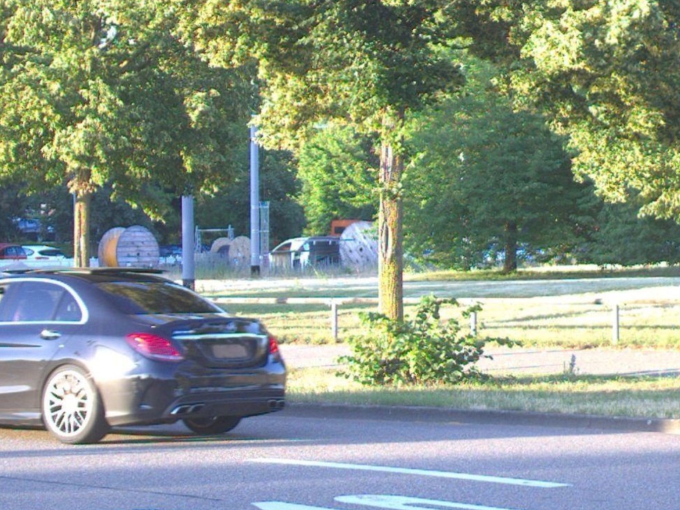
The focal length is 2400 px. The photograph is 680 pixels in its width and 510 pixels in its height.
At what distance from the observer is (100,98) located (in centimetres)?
3750

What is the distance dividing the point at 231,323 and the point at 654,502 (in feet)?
17.8

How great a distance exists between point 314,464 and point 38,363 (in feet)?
12.7

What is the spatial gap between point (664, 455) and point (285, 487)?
368 cm

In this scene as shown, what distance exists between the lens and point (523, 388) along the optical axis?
2456 centimetres

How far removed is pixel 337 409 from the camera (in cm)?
2329

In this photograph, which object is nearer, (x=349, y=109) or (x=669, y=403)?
(x=669, y=403)

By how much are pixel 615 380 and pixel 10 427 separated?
7297mm

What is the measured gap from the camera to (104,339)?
19333mm

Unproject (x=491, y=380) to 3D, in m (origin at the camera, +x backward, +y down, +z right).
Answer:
(-25.48, 1.32, 1.61)

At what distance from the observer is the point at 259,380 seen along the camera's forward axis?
752 inches

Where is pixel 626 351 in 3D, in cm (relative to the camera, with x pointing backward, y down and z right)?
(-3007, 120, 360)

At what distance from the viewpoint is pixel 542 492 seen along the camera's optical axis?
15.2m

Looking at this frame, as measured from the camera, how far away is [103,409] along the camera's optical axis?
19660mm

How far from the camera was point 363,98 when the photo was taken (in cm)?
2809

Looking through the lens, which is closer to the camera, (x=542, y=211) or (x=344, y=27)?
(x=344, y=27)

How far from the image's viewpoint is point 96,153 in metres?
37.1

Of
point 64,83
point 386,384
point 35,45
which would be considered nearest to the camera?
point 386,384

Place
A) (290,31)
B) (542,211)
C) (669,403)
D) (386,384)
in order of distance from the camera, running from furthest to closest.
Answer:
(542,211), (290,31), (386,384), (669,403)

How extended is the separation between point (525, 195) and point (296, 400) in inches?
2023

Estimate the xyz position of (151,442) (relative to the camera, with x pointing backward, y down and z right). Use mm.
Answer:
(-19184, 1479, -1496)

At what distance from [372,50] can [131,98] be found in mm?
11561

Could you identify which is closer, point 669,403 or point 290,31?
point 669,403
